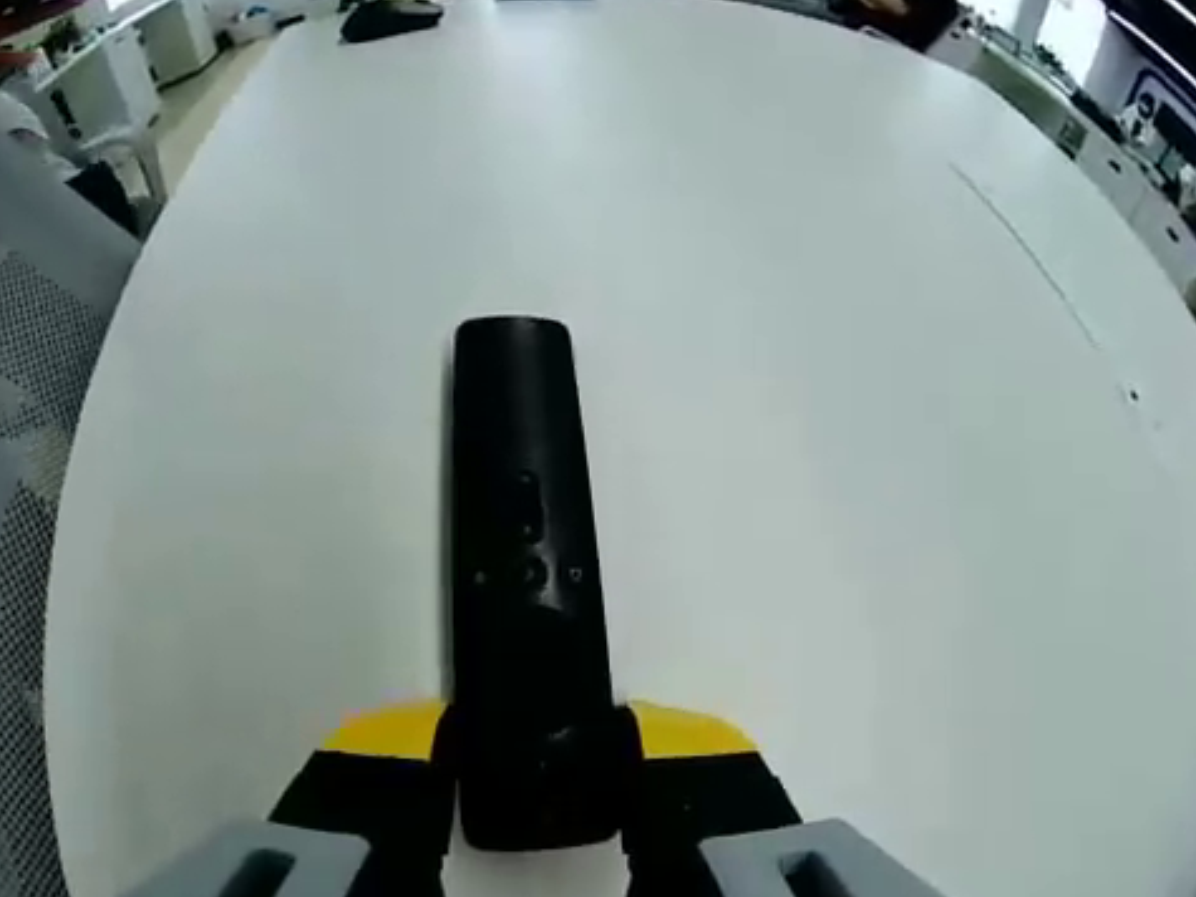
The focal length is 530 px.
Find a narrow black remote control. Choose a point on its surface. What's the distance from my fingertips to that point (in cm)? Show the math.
Where the fingertips would meet: at (580, 685), depth ≈ 12.8 cm
Narrow black remote control: at (537, 731), depth ≈ 11.0 cm
Forward = object depth − fingertip depth = 11.0 − 12.8 = -1.8 cm
Right of the fingertips ≈ -1.1 cm
Down from the fingertips ≈ 0.5 cm
Distance = √(forward² + right² + down²) = √((-1.8)² + (-1.1)² + 0.5²) = 2.2 cm
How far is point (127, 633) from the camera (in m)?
0.132
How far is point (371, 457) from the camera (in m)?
0.161
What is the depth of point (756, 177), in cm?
23.5
